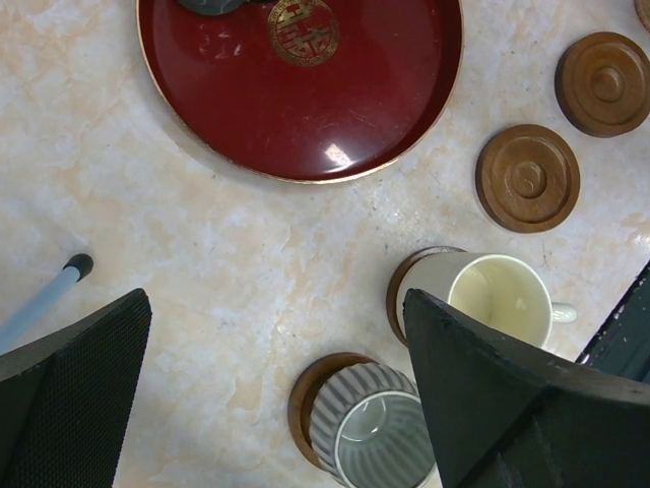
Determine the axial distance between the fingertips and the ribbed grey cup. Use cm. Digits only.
1.7
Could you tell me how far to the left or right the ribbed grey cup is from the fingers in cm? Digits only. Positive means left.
-9.5
